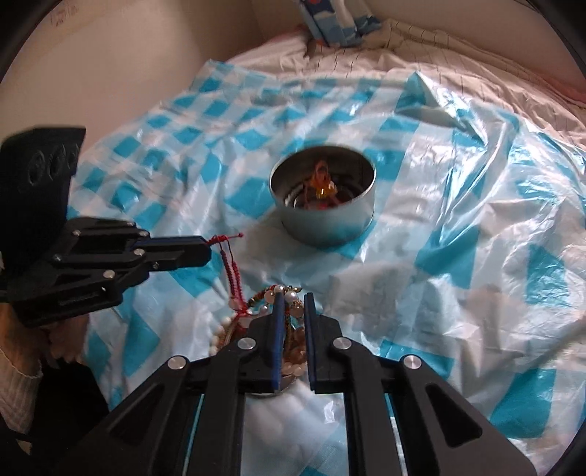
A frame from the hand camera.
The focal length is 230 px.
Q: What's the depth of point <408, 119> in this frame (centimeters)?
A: approx. 29.7 centimeters
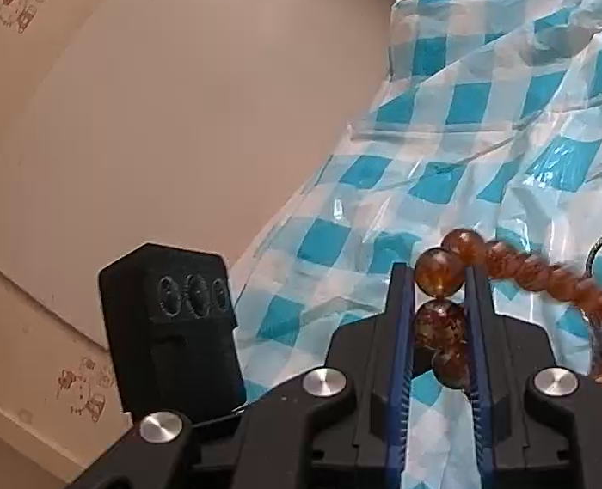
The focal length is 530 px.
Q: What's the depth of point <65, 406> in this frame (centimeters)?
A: approx. 92.1 centimeters
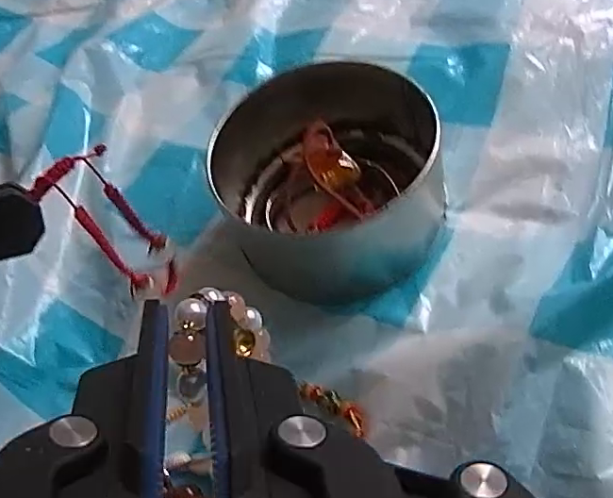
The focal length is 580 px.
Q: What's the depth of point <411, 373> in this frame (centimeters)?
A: approx. 19.9 centimeters
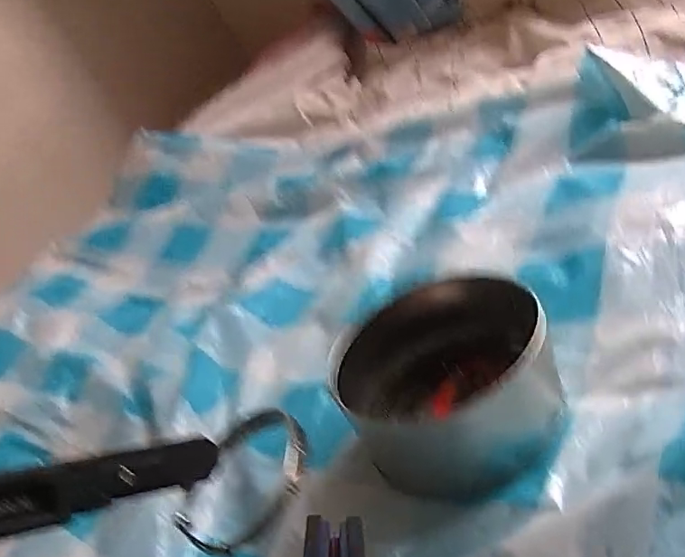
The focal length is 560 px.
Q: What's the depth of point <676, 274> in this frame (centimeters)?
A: approx. 24.7 centimeters
